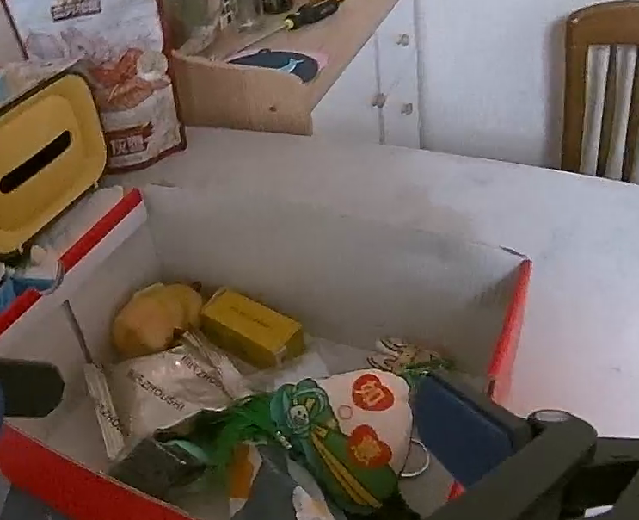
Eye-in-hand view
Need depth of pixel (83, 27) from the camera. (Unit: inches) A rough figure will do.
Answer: 23
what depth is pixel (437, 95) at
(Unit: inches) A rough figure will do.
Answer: 51
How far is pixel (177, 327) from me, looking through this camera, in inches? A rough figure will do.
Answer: 17
